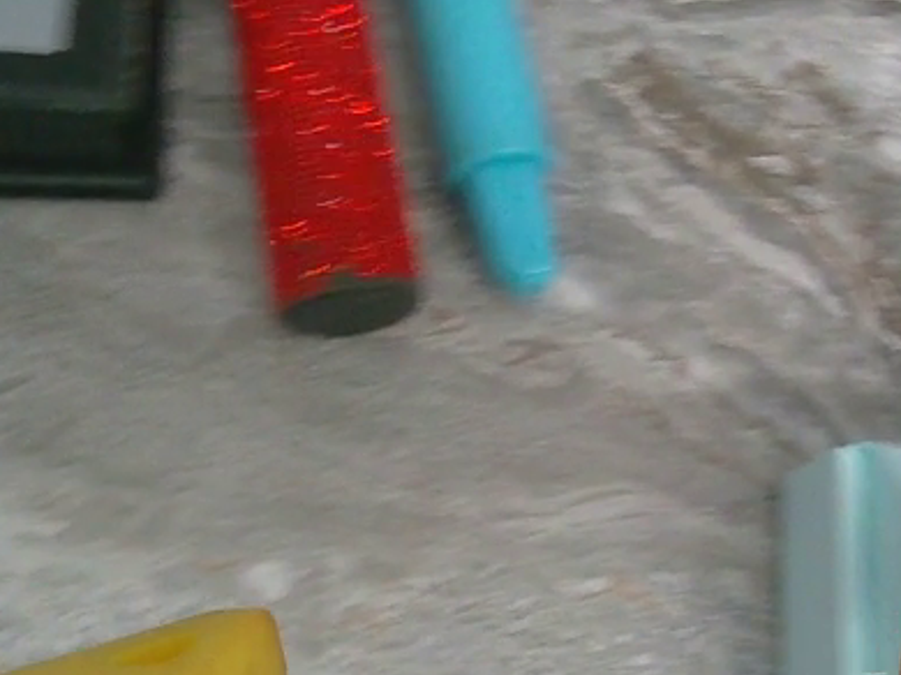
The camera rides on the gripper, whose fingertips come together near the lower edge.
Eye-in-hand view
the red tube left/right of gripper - left
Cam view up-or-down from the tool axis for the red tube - up
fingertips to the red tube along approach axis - 17.6 centimetres
